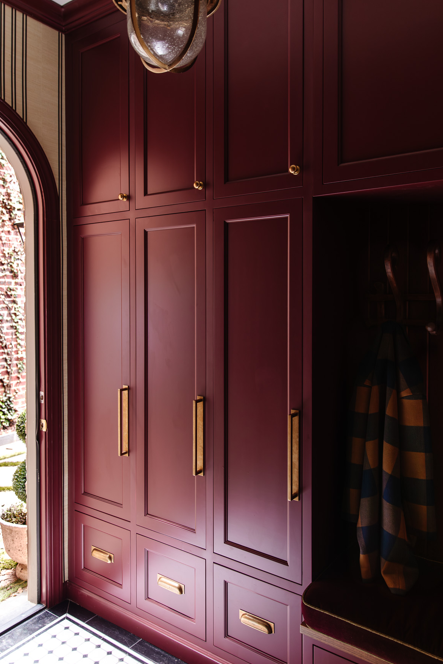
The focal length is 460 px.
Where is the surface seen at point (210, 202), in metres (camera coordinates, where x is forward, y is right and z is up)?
(1.75, -0.04, 0.50)

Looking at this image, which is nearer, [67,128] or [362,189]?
[362,189]

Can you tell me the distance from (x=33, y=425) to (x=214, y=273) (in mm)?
1261

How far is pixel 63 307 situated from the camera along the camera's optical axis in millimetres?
2332

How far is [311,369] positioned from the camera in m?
1.53

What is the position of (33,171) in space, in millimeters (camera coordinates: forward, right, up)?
(2205, -922, 789)

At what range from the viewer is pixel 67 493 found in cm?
238

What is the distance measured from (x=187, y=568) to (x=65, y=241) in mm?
1632

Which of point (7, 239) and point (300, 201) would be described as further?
point (7, 239)

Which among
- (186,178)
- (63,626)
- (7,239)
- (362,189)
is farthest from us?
(7,239)

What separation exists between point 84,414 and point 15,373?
2.75m

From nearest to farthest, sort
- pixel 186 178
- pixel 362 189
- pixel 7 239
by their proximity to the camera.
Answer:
pixel 362 189 < pixel 186 178 < pixel 7 239

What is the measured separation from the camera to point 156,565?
6.61ft

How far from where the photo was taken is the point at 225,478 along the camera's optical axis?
5.78 ft

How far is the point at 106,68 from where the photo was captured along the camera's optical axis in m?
2.09

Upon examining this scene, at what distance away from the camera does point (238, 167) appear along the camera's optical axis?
5.48ft

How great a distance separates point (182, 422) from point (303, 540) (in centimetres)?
63

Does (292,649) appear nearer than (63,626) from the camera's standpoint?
Yes

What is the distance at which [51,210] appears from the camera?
2251 millimetres

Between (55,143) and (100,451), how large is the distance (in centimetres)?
156

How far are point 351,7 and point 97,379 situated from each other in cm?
180

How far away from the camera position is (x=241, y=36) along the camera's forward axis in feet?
5.33

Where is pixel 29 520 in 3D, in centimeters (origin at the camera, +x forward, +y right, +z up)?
(232, -96, -94)
